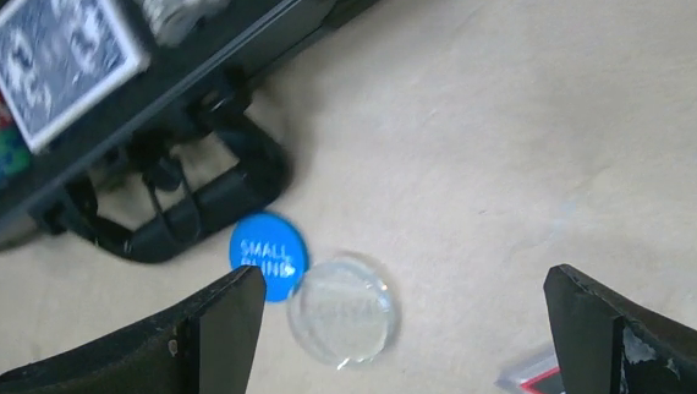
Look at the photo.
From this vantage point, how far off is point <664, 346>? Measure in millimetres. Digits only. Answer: 80
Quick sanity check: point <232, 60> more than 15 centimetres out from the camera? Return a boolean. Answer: True
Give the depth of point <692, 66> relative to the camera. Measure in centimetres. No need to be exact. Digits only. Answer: 20
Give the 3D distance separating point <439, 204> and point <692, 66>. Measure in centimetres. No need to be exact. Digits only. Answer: 12
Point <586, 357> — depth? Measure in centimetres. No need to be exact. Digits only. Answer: 11
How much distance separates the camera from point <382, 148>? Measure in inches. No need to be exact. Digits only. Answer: 10
